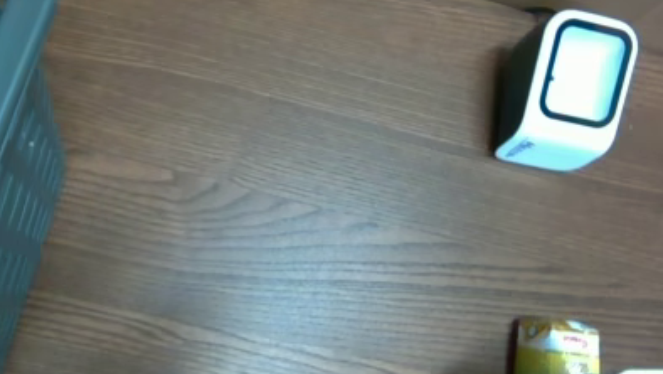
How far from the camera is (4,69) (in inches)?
7.02

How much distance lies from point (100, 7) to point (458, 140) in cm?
35.2

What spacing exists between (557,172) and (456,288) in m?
0.160

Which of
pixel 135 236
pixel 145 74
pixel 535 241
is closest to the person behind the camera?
pixel 135 236

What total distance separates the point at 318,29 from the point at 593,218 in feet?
1.058

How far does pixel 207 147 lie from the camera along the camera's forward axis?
0.473 metres

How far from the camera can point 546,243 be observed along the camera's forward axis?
539 mm

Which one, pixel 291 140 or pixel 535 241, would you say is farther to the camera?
pixel 535 241

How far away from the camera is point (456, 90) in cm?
55.0

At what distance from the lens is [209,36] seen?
49.5 cm

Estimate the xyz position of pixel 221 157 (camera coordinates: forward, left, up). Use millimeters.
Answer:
(474, 97, 26)

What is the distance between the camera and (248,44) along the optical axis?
0.504 m

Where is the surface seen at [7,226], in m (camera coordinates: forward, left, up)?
(0.279, 0.177, -0.021)

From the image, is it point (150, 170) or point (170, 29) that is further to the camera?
point (170, 29)

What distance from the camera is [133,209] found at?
444 mm

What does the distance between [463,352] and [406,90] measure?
0.247 m

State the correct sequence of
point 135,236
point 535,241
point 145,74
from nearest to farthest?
point 135,236 < point 145,74 < point 535,241

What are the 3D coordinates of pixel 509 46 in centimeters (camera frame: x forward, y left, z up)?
(57.6, -17.6, 14.0)

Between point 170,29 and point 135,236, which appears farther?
point 170,29

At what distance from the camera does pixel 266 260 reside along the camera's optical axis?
46.5cm

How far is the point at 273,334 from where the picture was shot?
1.484ft

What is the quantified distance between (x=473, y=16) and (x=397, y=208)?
0.217 metres

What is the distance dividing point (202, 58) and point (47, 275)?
230 millimetres
